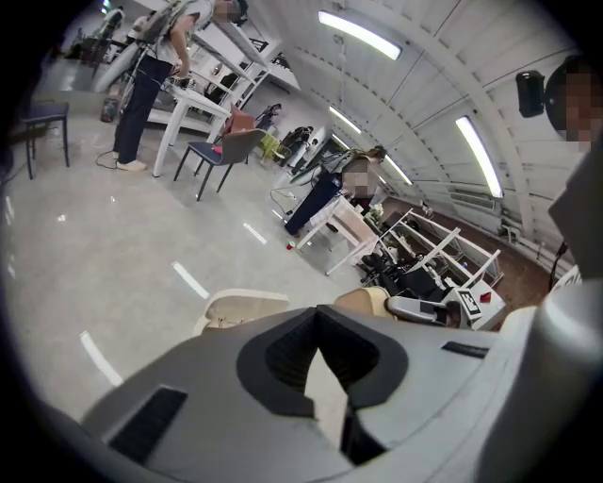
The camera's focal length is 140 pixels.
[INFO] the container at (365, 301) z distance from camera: 20.7 cm
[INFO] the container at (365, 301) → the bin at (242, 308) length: 27.0 cm
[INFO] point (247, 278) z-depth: 93.2 cm
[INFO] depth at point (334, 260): 214.5 cm
